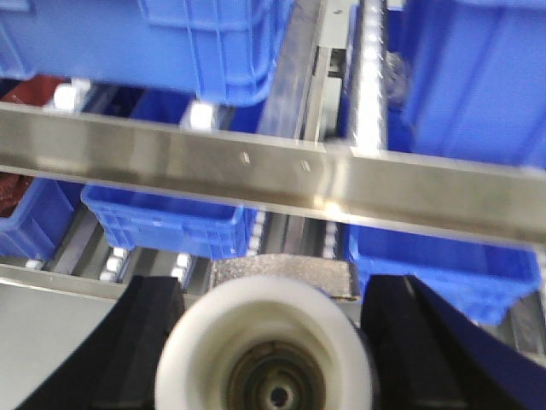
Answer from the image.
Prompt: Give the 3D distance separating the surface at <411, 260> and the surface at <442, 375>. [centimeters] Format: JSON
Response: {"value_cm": 85.7}

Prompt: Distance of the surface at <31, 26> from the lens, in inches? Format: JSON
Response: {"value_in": 17.0}

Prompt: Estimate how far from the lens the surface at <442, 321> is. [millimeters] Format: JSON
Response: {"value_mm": 87}

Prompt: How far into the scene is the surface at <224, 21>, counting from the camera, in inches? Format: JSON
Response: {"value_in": 15.4}

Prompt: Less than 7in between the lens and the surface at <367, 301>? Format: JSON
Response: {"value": true}

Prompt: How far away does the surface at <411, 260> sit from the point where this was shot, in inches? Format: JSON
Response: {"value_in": 34.9}

